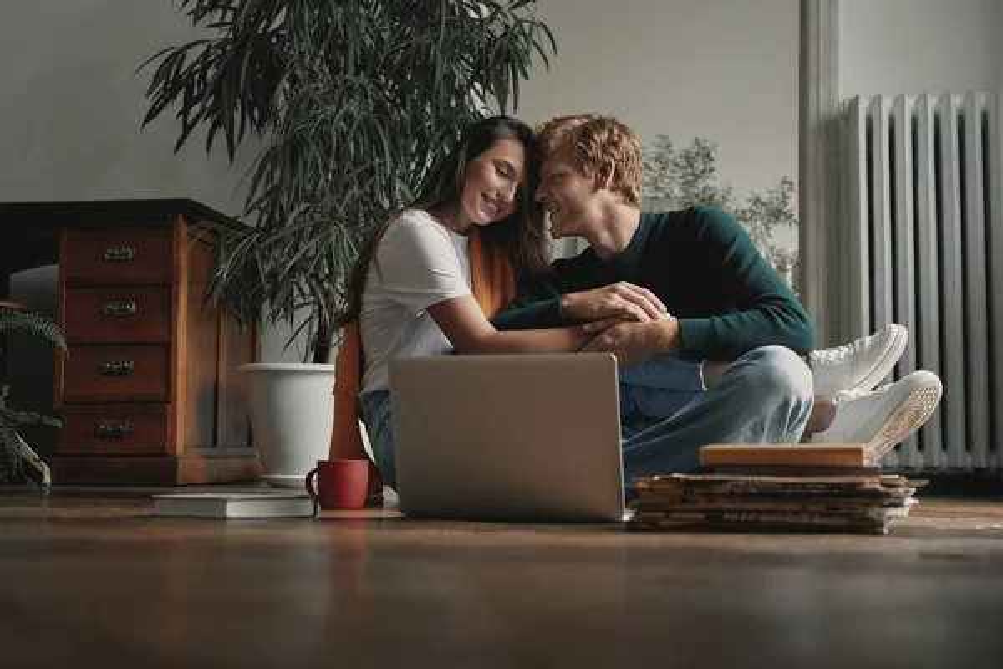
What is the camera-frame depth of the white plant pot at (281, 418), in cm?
365.2
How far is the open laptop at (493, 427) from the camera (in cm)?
185.9
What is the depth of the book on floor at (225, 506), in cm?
200.6
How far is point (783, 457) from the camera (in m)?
1.701
